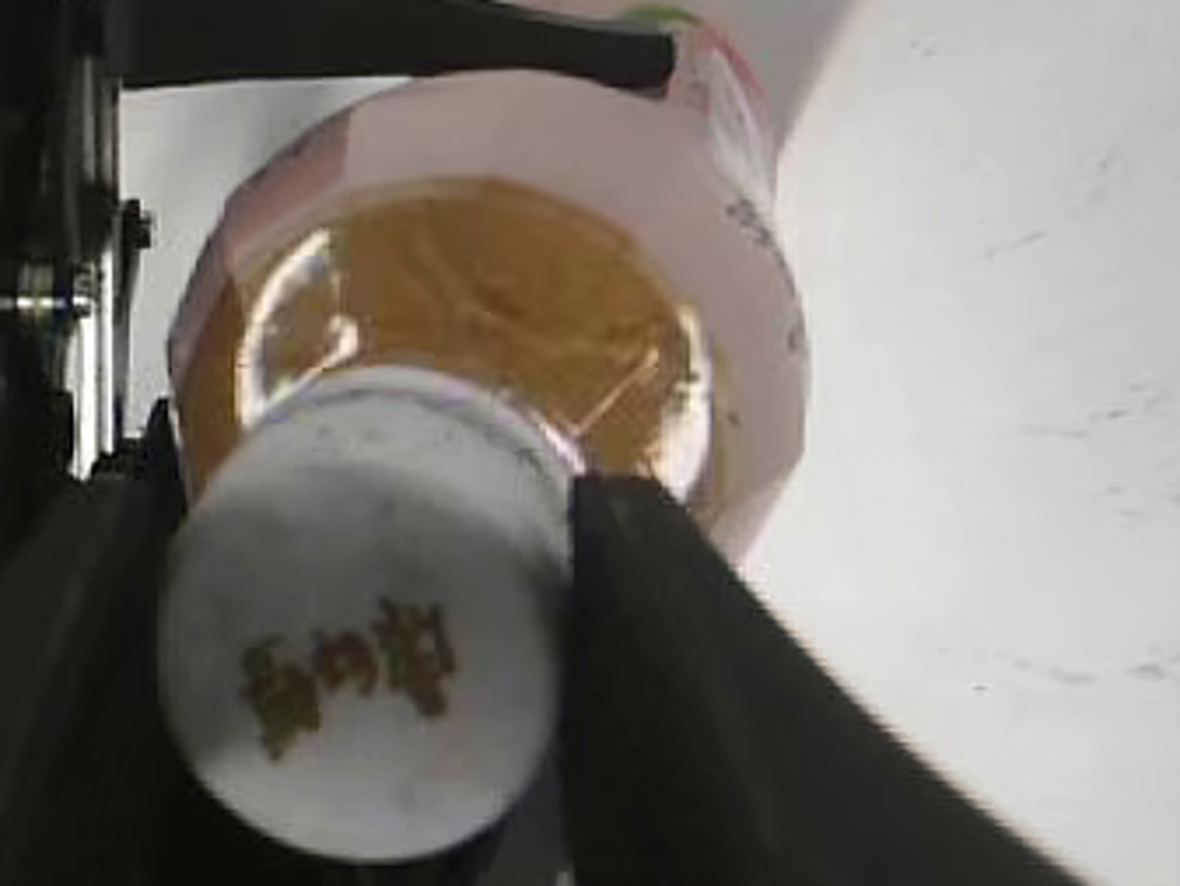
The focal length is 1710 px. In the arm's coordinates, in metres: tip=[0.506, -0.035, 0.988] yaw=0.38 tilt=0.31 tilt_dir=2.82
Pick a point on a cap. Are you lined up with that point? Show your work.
Cap: pixel (358, 646)
Going straight down, the gripper lands at: (370, 607)
Offset right in the picture ≈ 0.001 m
Offset up in the picture ≈ 0.001 m
Picture right, in the arm's axes = (cos(yaw), sin(yaw)) = (cos(0.38), sin(0.38)) = (0.929, 0.371)
Picture up, in the arm's axes = (-sin(yaw), cos(yaw)) = (-0.371, 0.929)
Move = offset right × picture right + offset up × picture up = 0.001 × (0.929, 0.371) + 0.001 × (-0.371, 0.929) = (0.001, 0.001) m
Goal = tip + move = (0.506, -0.035) + (0.001, 0.001) = (0.507, -0.034) m
Distance to move = √(0.001² + 0.001²) = 0.001 m
Lined up (within 0.02 m)? 0.001 < 0.02, so yes
